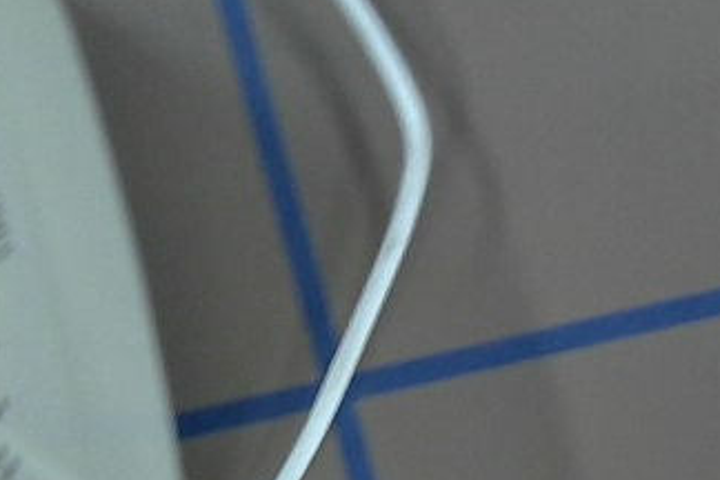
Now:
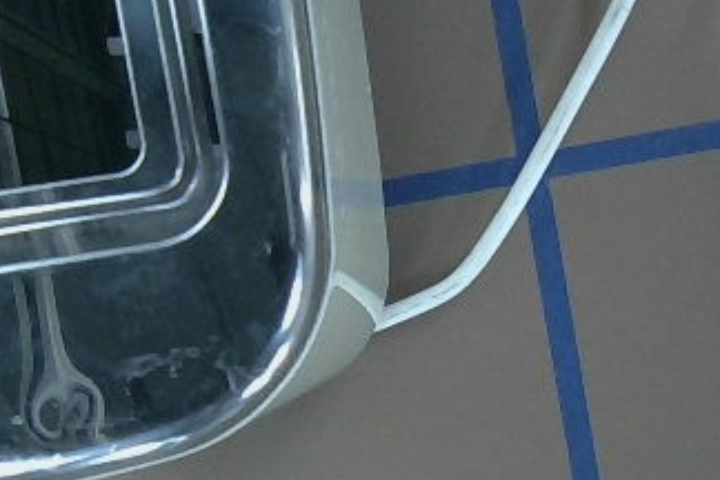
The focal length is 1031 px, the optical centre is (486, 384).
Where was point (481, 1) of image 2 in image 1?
[273, 232]
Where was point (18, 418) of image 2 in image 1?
out of view
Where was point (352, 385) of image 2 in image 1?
out of view
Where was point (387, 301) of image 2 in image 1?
out of view
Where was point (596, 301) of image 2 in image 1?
out of view
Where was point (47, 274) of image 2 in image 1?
out of view
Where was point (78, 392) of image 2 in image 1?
out of view
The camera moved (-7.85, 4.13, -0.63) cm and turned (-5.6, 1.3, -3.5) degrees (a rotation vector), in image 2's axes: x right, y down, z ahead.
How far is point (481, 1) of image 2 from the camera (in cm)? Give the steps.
In image 1: (273, 232)
Lens distortion: small
With the camera's turn undone = (273, 232) rotated by (5.6, -1.3, 3.5) degrees = (257, 112)
Parallax in x = 257 − 481 = -224 px
Pixels from centre = 257 − 486 = -229 px
Depth = (focal length × move right − pixels from centre × move ahead) ÷ parallax = (1031 × (-7.85) − (-229) × (-0.63)) ÷ (-224) = (-8093.35 − 144.27) ÷ (-224) = -8237.62 ÷ (-224) = 36.8 cm
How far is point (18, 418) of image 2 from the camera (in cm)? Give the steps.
In image 1: out of view, so can't triangulate
Depth ≈ 19.9 cm
